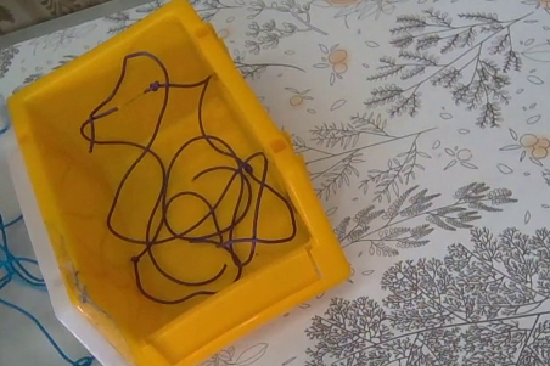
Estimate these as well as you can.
How wide does the yellow bin seen at 187,227 measure in cm? -> Around 12.2 cm, I'd say.
How long do you think the yellow bin seen at 187,227 is in cm? -> Roughly 18.1 cm at its longest.
